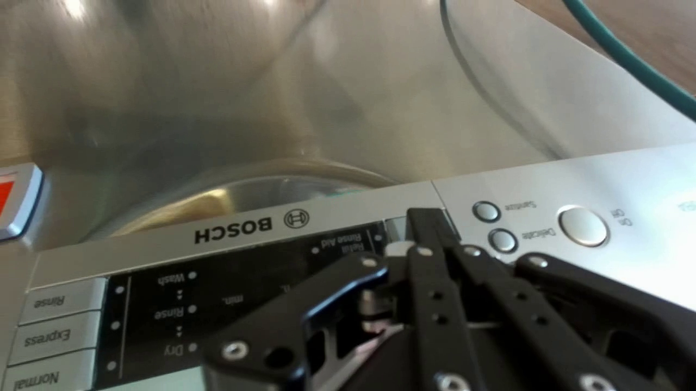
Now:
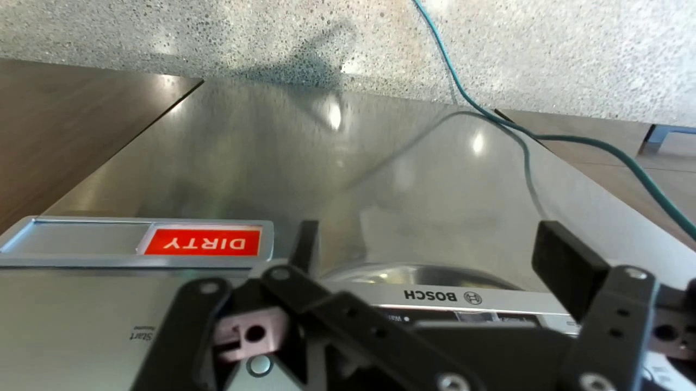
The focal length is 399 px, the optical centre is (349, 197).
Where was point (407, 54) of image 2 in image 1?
out of view
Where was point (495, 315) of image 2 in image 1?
[324, 237]
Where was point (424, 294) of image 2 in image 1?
[224, 230]
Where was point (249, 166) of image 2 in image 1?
[47, 80]
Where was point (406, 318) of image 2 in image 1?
[193, 274]
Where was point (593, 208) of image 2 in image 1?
[510, 40]
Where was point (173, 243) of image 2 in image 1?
out of view
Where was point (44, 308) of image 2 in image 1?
out of view
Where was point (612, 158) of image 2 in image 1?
out of view
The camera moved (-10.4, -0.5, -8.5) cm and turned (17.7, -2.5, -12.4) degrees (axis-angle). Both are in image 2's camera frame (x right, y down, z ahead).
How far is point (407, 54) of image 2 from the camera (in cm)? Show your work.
Same point in image 1: out of view, so can't triangulate
Depth by eye ≈ 87.6 cm
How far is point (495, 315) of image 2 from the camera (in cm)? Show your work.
Same point in image 1: (324, 237)
Lens distortion: small
With the camera's turn undone = (324, 237) rotated by (-17.7, 2.5, 12.4) degrees = (317, 363)
Disparity in x = 317 - 495 = -178 px
Pixels from centre = 317 - 349 = -32 px
Depth = (focal length × move right - pixels from centre × move ahead) / disparity = (399 × (-10.4) - (-32) × (-8.5)) / (-178) = (-4149.6 - 272) / (-178) = -4421.6 / (-178) = 24.8 cm
